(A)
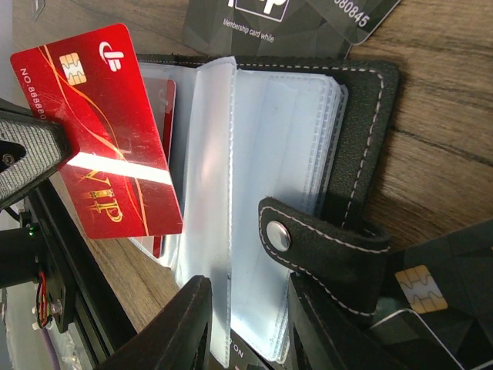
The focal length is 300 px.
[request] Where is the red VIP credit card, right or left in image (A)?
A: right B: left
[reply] B
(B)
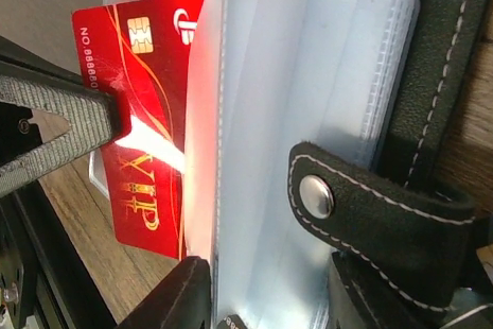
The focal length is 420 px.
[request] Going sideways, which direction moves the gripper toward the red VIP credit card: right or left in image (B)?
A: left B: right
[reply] A
